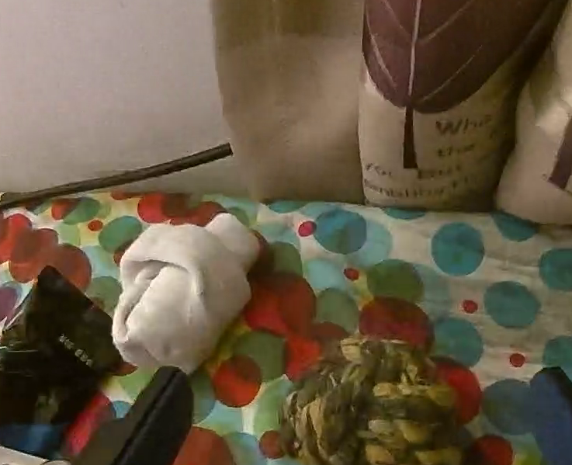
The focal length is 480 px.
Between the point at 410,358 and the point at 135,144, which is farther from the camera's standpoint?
the point at 135,144

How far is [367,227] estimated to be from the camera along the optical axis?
8.08 inches

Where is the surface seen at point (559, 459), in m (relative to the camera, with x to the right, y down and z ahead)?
(0.055, 0.048, 0.079)

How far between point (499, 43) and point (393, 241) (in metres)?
0.102

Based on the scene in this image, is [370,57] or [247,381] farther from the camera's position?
[247,381]

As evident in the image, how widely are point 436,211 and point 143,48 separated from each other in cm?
15.1

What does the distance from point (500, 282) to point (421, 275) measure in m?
0.035

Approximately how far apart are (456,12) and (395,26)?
18 mm

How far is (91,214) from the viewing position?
0.801 ft

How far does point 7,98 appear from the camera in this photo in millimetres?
234

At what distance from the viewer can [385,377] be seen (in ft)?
0.400

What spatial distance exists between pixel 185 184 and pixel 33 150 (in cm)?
10.8

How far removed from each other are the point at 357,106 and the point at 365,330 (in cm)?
8.8

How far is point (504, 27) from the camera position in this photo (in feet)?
0.373

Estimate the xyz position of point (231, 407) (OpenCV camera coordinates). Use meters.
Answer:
(-0.022, 0.064, 0.169)

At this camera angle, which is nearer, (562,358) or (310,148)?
(562,358)

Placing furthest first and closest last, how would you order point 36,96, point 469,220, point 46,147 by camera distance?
1. point 46,147
2. point 36,96
3. point 469,220

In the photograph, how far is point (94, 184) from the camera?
0.242 metres

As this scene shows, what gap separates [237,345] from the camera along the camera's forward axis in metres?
0.185

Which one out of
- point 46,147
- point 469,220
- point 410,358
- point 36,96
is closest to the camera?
point 410,358

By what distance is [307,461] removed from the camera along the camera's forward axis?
0.124m

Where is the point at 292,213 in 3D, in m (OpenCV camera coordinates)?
(0.003, -0.009, 0.219)

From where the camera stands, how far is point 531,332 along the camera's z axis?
170 millimetres
